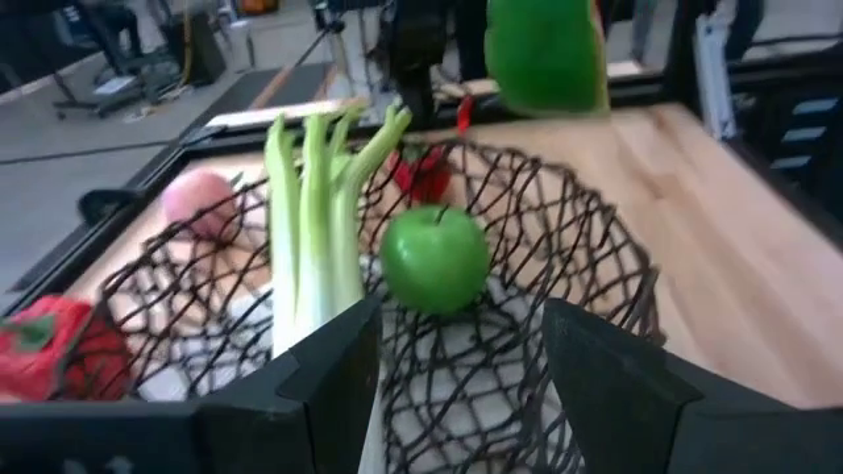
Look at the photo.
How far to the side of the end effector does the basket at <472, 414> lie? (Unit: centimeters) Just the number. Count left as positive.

-1.9

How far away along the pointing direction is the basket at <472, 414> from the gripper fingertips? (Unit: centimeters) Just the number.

11.7

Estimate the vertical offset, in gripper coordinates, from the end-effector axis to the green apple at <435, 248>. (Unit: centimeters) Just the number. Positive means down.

4.7

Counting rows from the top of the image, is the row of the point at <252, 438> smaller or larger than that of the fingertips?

larger

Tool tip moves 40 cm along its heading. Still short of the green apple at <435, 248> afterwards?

nope

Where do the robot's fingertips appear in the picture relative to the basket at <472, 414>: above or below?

above

